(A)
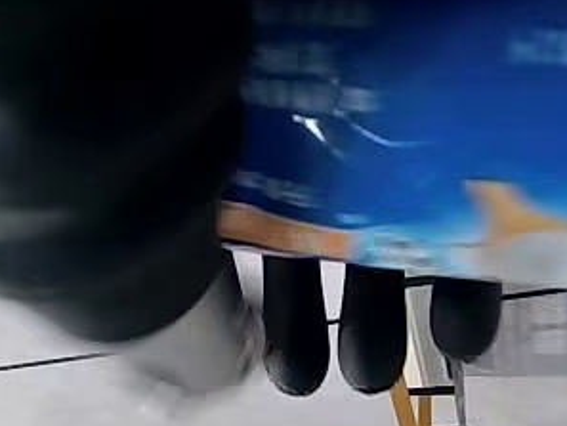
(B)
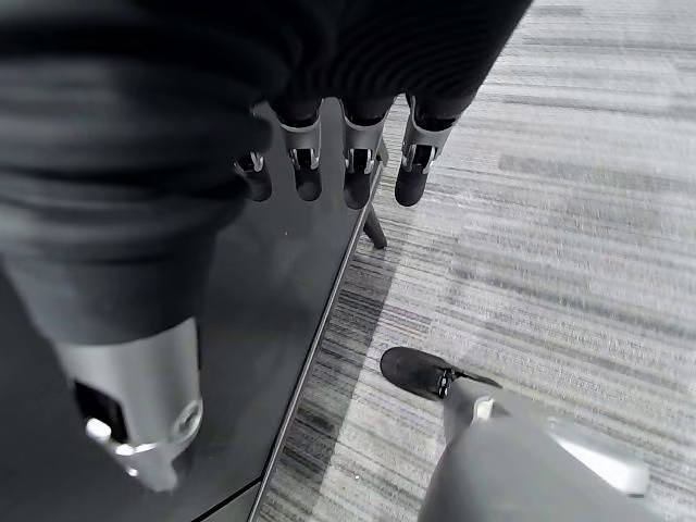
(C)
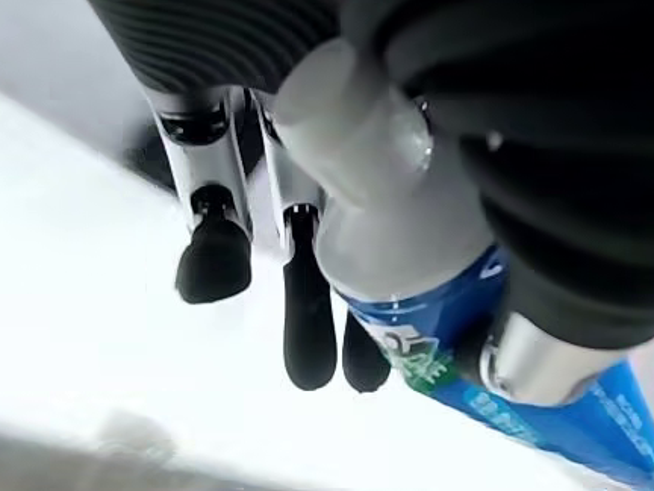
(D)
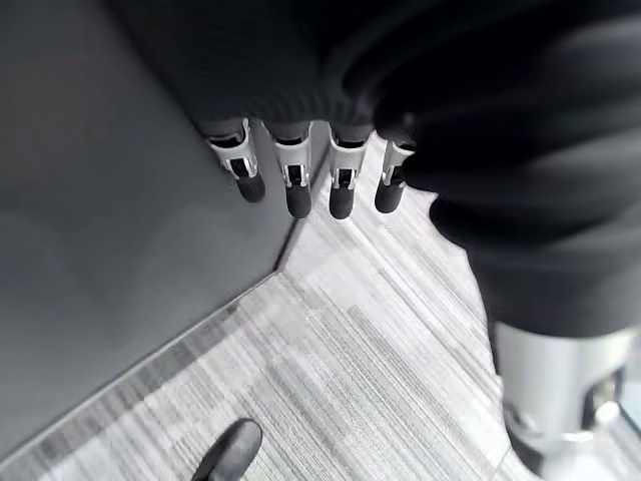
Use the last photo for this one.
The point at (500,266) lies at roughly 0.07 m from the camera.
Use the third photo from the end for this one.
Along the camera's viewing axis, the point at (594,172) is 0.55 m out.
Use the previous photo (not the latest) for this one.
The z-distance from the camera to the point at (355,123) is 0.07 m.
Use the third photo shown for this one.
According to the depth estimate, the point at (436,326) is 0.11 m from the camera.
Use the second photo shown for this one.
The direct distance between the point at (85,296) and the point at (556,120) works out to 0.73 m.
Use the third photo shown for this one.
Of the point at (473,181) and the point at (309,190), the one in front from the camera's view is the point at (473,181).
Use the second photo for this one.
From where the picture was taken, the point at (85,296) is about 0.06 m away.
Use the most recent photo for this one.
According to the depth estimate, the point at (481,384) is 0.70 m from the camera.
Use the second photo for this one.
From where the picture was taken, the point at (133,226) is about 0.06 m away.
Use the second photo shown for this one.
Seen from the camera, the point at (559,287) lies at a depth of 0.53 m.
